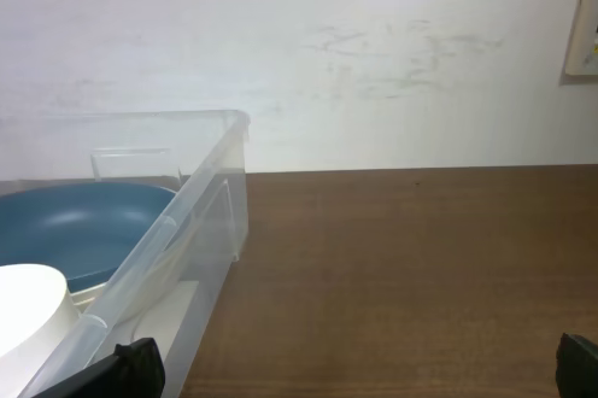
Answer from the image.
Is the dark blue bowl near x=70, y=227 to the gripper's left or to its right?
left

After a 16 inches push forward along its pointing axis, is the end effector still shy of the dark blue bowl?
no

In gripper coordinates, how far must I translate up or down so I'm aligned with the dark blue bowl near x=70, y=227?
down 4.3 inches

